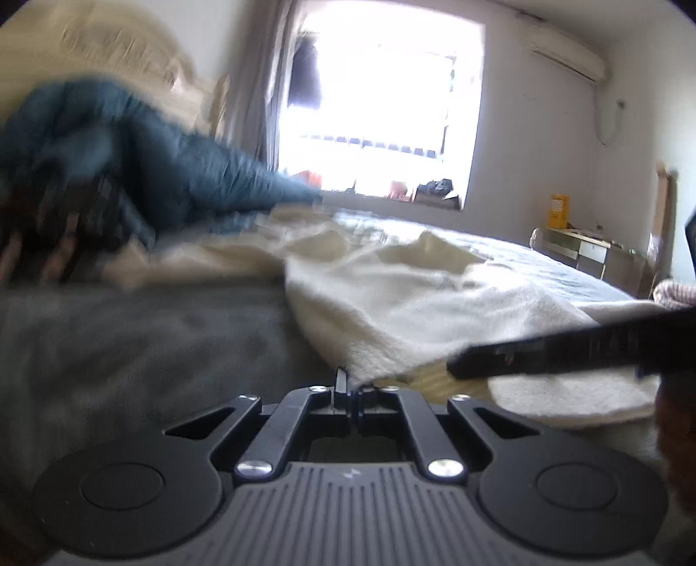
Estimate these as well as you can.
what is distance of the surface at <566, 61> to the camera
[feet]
The estimated depth of the surface at <566, 61> from the camera is 5.6 ft.
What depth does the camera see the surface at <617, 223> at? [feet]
The camera is separated from the surface at <617, 223> by 5.9 ft.
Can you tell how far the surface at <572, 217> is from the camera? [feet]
Judging by eye, the surface at <572, 217> is 7.0 ft from the camera.
